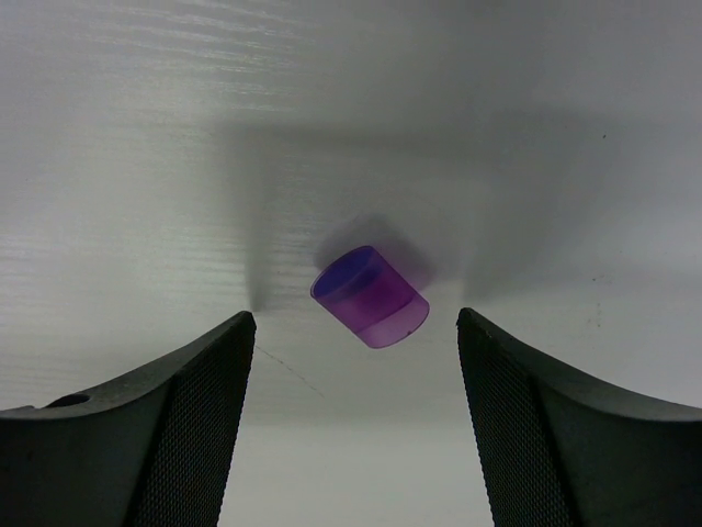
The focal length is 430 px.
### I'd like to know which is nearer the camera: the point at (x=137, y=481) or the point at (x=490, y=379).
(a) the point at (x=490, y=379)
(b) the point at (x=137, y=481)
b

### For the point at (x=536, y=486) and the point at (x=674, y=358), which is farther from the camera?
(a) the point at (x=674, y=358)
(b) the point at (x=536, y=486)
a

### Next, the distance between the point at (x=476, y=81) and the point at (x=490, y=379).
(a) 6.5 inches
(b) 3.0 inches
b

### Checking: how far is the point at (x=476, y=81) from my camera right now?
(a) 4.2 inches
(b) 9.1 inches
a

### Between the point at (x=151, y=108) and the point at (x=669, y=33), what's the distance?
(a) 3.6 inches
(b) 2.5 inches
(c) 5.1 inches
c

